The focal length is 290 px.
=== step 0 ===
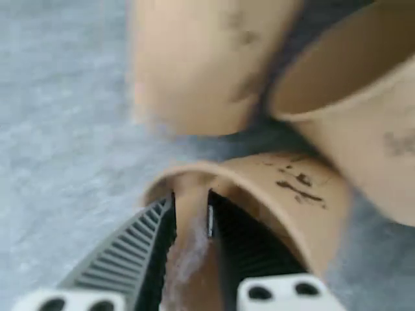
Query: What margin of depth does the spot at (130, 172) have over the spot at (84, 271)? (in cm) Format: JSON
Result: {"estimate_cm": 9.8}
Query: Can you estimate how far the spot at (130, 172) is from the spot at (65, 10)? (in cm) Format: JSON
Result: {"estimate_cm": 9.4}
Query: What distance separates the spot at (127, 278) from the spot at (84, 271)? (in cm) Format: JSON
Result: {"estimate_cm": 1.3}
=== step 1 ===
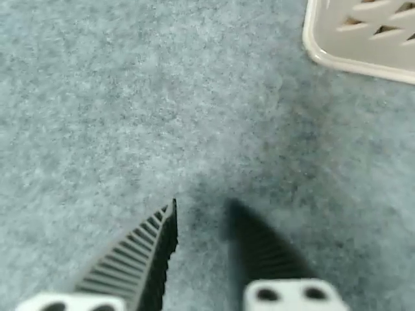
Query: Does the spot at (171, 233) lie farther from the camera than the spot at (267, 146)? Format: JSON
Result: {"estimate": false}
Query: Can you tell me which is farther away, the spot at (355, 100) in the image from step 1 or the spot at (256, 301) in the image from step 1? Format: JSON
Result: {"estimate": "spot at (355, 100) in the image from step 1"}
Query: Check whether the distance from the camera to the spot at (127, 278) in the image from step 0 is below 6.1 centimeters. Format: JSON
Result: {"estimate": false}
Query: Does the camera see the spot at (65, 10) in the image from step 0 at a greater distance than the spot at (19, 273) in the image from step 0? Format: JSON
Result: {"estimate": false}
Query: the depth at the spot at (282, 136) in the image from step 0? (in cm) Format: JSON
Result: {"estimate_cm": 17.0}
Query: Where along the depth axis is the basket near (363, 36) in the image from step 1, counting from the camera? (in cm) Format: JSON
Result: {"estimate_cm": 12.7}
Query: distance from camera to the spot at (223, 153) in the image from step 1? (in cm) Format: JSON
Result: {"estimate_cm": 13.9}
